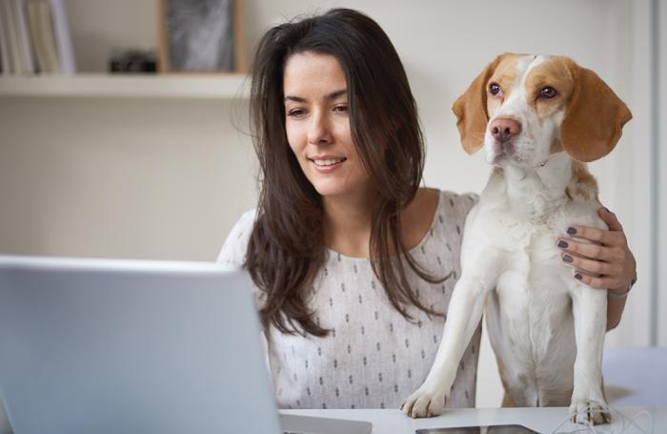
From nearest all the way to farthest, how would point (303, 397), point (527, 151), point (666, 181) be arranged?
point (527, 151) < point (303, 397) < point (666, 181)

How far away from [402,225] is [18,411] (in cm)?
94

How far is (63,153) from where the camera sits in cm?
291

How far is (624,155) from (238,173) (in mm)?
1508

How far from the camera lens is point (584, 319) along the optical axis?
1.16 metres

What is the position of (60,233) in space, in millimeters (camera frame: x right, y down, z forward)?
(-1081, 64, 2928)

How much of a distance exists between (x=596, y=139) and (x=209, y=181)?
2026 mm

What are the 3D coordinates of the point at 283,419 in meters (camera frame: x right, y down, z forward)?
(-0.07, 0.29, 1.06)

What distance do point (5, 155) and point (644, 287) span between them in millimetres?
2498

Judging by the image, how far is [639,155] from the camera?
2727mm

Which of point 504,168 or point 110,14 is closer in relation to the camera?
point 504,168

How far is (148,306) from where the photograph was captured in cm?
71

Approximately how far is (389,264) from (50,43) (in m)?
1.76

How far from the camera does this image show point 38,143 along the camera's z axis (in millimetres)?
2898

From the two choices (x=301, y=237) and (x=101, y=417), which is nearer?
(x=101, y=417)

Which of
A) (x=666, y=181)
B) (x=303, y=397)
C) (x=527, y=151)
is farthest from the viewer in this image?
(x=666, y=181)

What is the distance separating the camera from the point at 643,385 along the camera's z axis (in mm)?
1620

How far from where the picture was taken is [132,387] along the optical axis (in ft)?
2.55

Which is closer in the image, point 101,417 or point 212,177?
point 101,417

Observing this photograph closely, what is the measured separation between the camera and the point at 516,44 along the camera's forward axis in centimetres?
293

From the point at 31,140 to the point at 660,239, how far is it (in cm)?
241

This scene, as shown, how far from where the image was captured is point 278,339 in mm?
1554

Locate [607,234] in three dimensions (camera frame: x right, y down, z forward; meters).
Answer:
(0.45, 0.03, 1.20)
